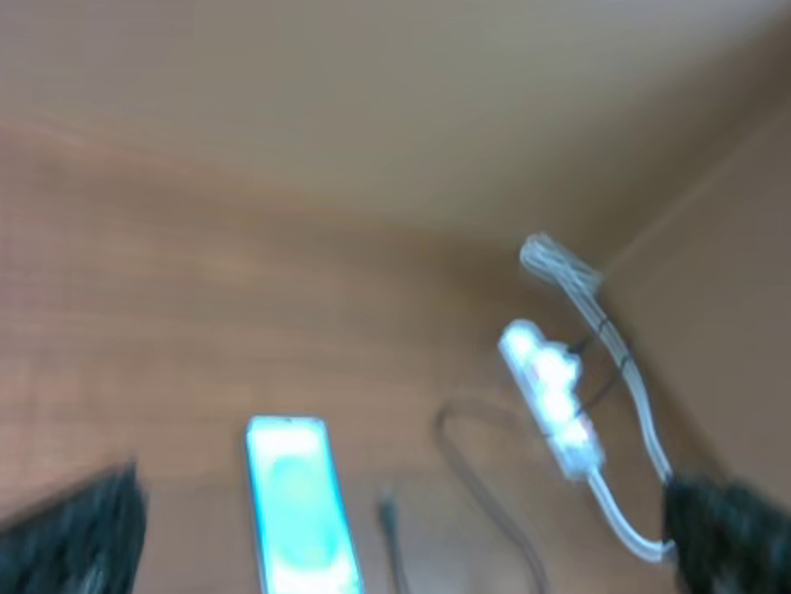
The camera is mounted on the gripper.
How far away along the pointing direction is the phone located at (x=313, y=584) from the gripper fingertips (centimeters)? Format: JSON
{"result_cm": 20.6}
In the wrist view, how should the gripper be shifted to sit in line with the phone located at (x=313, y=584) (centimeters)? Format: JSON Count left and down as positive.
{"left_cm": 7.5, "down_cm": 29.3}
